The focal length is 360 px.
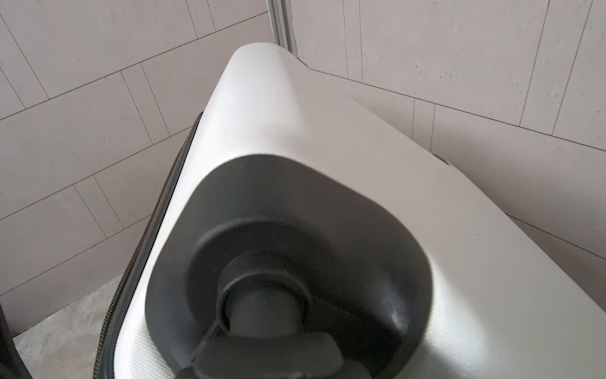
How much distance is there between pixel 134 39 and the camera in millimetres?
646

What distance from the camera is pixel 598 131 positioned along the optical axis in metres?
0.420

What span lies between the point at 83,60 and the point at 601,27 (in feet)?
2.245

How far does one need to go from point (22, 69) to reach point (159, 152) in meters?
0.242

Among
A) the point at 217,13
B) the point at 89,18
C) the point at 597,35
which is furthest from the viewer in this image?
the point at 217,13

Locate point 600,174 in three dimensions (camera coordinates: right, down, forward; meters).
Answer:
(0.328, -0.012, 0.432)

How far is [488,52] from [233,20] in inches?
18.31

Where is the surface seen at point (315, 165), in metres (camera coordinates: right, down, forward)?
(0.004, -0.007, 0.126)

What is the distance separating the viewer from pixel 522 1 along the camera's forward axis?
17.07 inches

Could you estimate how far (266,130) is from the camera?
0.140 metres

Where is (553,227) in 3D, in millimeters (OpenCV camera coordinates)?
(327, 51, 498)

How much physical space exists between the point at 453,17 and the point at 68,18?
56.2cm

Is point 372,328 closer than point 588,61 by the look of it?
Yes

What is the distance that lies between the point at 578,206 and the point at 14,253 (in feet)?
2.850

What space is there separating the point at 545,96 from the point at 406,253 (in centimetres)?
43.6

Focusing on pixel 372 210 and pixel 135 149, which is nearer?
pixel 372 210

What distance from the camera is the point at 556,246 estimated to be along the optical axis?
50.3 cm

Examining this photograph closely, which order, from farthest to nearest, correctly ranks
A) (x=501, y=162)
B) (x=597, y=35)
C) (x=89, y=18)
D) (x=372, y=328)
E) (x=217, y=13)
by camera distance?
(x=217, y=13), (x=89, y=18), (x=501, y=162), (x=597, y=35), (x=372, y=328)

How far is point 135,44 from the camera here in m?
0.649

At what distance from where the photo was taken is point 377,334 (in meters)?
0.099

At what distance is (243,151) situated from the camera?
0.126m

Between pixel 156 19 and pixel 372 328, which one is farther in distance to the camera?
pixel 156 19

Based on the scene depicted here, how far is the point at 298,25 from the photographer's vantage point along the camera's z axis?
0.774 metres
